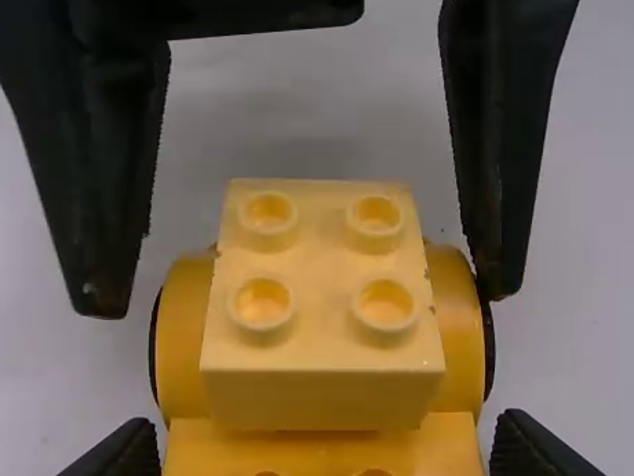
the pale yellow block at x=303, y=351 vert. offset from the tool axis, wrist cam (millimeters; count up as positive): 29
lateral correction for the pale yellow block at x=303, y=351 (millimeters; use signs: + is right): -3
the pale yellow block at x=303, y=351 range from camera (millimeters): 72
